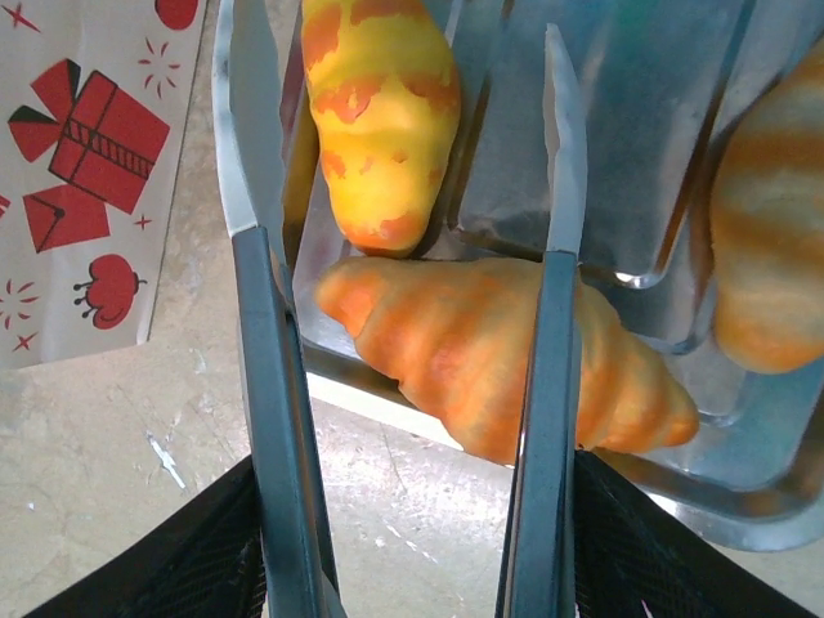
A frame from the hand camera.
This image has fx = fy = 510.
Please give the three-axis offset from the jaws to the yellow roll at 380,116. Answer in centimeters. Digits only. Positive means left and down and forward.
1.5, -4.9, 12.5

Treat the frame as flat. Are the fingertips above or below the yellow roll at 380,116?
below

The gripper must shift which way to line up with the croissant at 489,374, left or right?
right

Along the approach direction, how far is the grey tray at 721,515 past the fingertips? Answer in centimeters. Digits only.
6.7

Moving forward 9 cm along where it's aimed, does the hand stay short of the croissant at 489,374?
no

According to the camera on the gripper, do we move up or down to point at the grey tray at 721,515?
down

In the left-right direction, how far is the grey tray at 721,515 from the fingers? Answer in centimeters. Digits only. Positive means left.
-11.8

